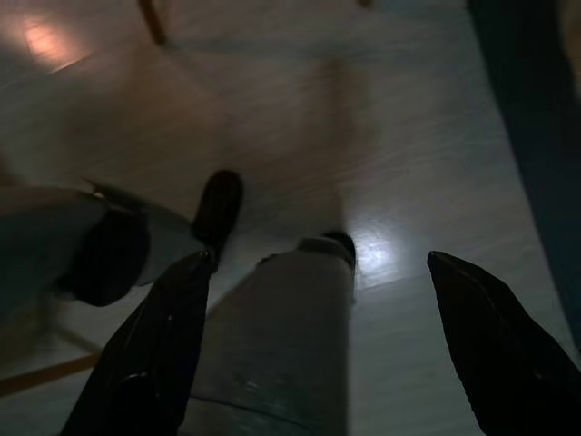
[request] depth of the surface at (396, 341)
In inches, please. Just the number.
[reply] 23.6
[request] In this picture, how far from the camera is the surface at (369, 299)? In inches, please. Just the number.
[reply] 23.9
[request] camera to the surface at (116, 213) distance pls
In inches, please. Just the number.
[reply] 10.5
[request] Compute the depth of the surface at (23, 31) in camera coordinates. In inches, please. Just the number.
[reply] 27.6
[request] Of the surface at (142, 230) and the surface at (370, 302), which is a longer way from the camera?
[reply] surface at (370, 302)
